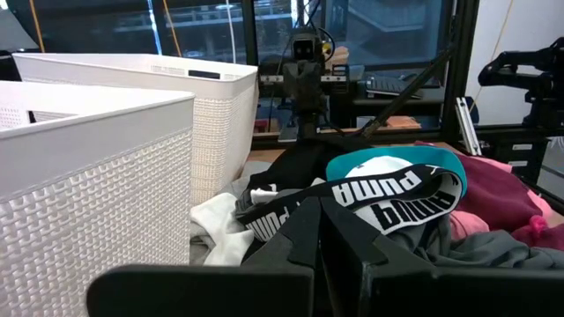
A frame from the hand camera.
How far away does point <263, 196> sit from the point where this was shot (centimeters)? Just the number. -> 36.5
How far away does point <199, 199> sit from the point where this was shot (centimeters)? Just the number. -> 46.1
How far away does point <88, 18> sit from the point where this was shot (centimeters)? Just the number. -> 280.8
How far away does point <389, 100> sit from the point where this was shot (centimeters)? Just the number. -> 103.0
How far away does point <134, 148> sit from the point where this was shot (centimeters)? Just the number. -> 16.7
How far away does point <109, 33> sit from the point where this was shot (centimeters)? Just the number. -> 286.9
